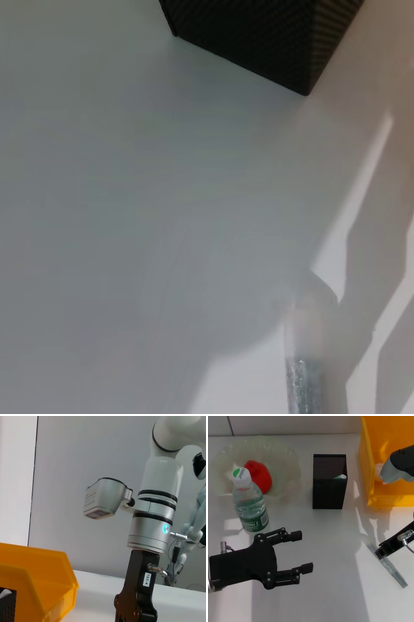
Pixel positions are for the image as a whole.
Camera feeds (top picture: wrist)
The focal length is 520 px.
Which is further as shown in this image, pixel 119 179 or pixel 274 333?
pixel 119 179

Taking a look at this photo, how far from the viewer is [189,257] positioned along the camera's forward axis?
21.9 centimetres

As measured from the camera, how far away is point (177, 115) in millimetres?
235

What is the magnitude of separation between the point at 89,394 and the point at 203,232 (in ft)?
0.263

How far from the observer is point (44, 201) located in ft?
0.772

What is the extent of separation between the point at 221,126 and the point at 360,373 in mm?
115

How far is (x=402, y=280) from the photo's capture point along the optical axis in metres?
0.204

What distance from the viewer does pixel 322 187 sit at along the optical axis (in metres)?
0.217

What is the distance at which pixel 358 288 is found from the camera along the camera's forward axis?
0.676 feet

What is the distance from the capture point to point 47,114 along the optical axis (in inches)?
9.65

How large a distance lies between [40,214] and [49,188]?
0.012 metres

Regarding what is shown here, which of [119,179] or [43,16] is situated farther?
[43,16]

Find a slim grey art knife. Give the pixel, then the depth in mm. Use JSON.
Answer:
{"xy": [303, 379], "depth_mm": 201}

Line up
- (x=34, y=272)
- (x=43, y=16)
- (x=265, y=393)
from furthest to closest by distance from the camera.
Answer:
(x=43, y=16) > (x=34, y=272) > (x=265, y=393)

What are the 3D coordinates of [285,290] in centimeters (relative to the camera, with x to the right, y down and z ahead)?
(3.2, 3.3, 21.0)

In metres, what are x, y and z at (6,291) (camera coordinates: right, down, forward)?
(-0.088, 0.037, 0.228)

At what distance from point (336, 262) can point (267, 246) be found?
2.8 cm

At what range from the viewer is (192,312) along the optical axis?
21.4 centimetres
